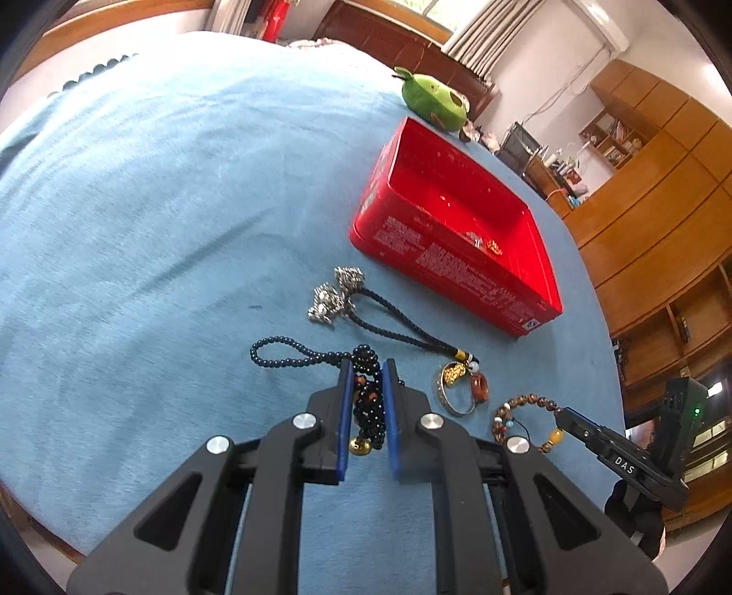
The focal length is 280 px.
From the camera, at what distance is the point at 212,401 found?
0.140 meters

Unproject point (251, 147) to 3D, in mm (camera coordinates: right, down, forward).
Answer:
(-125, -165, 251)

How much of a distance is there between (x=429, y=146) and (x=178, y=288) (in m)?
0.368

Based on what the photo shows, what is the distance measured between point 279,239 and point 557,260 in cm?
63.3

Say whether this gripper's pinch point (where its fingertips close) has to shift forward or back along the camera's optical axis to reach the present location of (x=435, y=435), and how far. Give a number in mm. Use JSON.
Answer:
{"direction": "back", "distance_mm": 59}

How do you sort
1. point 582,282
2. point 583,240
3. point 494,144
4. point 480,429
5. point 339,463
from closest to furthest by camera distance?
point 339,463
point 480,429
point 582,282
point 583,240
point 494,144

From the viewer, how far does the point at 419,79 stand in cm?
50.4

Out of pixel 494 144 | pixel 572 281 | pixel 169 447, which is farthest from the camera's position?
pixel 494 144

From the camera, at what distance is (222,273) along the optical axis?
0.180 metres

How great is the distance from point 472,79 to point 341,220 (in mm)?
2866

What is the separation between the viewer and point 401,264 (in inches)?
10.11

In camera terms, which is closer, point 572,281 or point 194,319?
point 194,319

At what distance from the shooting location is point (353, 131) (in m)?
0.365

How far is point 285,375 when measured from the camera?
0.171 metres

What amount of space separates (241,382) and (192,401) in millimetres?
34

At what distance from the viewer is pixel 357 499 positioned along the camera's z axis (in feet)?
0.495

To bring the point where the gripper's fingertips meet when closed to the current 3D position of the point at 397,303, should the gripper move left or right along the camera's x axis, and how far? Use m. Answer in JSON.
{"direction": "right", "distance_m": 0.026}

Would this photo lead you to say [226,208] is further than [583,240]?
No

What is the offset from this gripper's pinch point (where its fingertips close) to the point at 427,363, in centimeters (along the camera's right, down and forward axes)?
(5.1, 1.8, 10.1)

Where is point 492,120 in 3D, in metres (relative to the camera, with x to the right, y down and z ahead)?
(1.325, -1.916, 2.328)

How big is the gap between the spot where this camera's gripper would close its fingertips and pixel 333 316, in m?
0.086

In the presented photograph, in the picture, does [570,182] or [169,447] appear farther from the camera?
[570,182]

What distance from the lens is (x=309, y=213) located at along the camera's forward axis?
244mm

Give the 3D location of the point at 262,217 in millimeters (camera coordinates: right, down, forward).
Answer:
(-88, -70, 216)

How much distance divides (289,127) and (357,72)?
0.510 metres

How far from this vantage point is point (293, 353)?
180 millimetres

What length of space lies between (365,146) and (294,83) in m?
0.219
